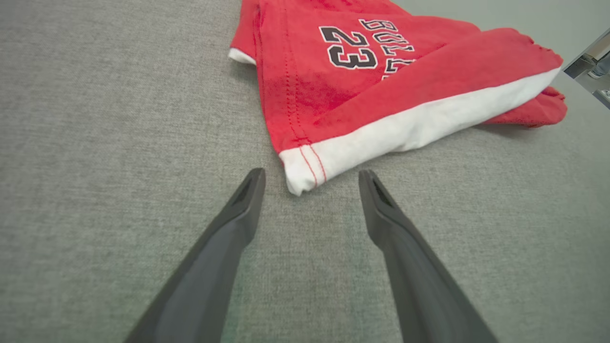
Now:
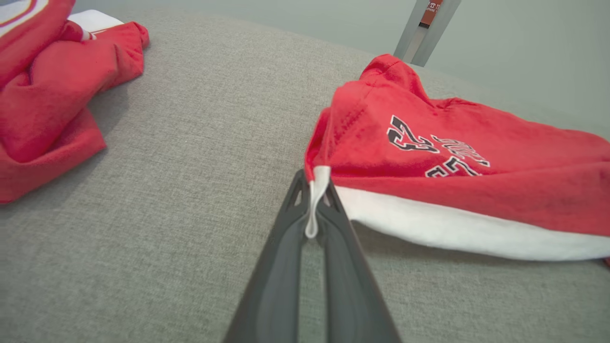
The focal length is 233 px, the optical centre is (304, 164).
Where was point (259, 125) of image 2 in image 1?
[109, 27]
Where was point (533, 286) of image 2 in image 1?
[419, 169]
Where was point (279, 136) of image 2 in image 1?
[133, 38]
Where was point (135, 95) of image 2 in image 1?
out of view
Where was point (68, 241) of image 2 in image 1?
out of view
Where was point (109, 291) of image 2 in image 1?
out of view
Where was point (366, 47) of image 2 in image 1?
out of view
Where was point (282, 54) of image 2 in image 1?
out of view
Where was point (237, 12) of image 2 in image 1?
out of view
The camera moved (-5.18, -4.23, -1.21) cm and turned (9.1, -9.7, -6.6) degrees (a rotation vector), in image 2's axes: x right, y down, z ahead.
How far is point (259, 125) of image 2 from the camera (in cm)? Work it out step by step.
Same point in image 1: (109, 27)
Lens distortion: too large to triangulate
Estimated depth ≈ 18.1 cm
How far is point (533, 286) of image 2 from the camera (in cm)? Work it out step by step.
Same point in image 1: (419, 169)
Lens distortion: too large to triangulate
Estimated depth ≈ 13.6 cm
